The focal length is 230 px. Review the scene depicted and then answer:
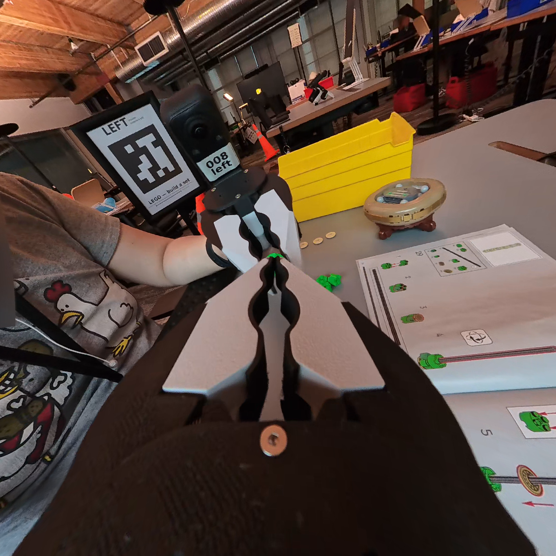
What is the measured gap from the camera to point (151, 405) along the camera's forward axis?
2.38 inches

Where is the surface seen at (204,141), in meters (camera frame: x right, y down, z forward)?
(-0.068, -0.125, 0.214)

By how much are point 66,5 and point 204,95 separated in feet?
22.696

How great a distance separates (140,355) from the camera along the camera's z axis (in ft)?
1.202

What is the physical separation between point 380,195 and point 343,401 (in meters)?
0.363

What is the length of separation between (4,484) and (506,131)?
0.914 metres

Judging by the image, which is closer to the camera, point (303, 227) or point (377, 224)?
point (377, 224)

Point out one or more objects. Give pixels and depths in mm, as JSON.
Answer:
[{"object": "yellow bin", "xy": [346, 174], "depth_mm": 418}]

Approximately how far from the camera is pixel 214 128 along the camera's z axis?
20.8 centimetres

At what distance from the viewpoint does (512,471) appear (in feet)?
0.449

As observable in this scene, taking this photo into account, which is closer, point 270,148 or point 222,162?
point 222,162

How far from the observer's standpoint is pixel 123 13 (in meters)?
4.841

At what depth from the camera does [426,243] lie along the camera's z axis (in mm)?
311

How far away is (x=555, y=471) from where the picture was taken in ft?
0.429

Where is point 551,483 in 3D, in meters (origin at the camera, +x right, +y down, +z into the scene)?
(0.151, 0.113, 0.128)

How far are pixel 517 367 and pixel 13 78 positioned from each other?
27.567ft

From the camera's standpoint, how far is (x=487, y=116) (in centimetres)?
234.1

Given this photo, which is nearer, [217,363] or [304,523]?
[304,523]
